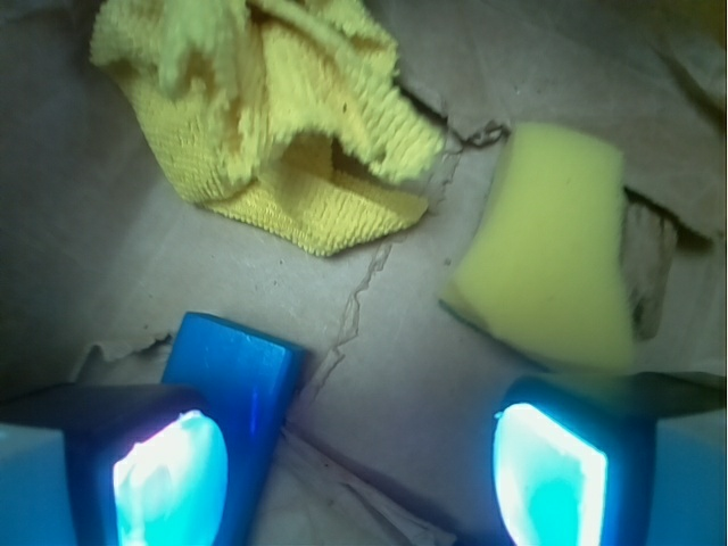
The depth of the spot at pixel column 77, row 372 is 3.9 in.
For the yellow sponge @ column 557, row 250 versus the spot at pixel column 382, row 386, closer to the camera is the yellow sponge @ column 557, row 250.
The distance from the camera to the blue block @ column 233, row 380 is 3.3 in.
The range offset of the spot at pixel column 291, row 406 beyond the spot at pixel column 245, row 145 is 1.2 in.
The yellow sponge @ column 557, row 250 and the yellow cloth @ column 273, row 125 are 2.6 in apart.
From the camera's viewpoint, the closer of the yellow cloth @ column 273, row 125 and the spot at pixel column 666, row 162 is the yellow cloth @ column 273, row 125.
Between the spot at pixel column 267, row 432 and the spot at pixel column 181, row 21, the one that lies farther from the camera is the spot at pixel column 267, row 432.
